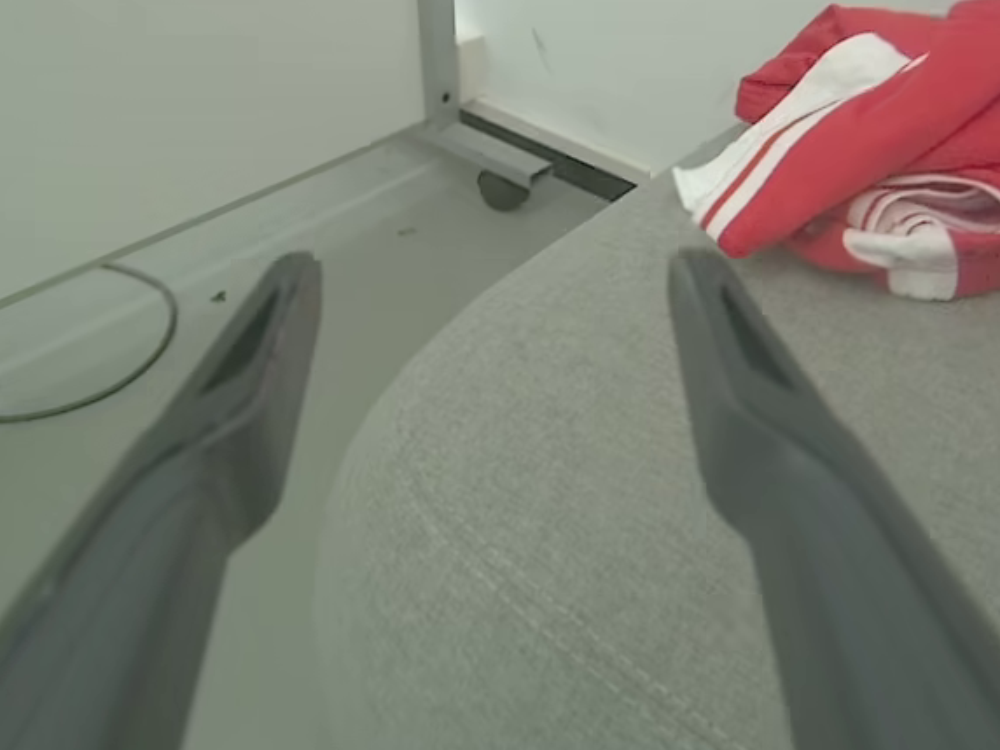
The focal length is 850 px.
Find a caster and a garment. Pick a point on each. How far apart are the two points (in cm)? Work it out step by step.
Caster: at (502, 193), depth ≈ 105.6 cm
Garment: at (976, 140), depth ≈ 32.4 cm
Gap across the image ≈ 17.1 cm
Depth gap = 105.6 - 32.4 = 73.2 cm
Distance = sqrt(gap across the image^2 + depth gap^2) = sqrt(17.1^2 + 73.2^2) = 75.2 cm
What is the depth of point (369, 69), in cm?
99.1
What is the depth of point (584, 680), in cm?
24.7
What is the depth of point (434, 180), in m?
1.138
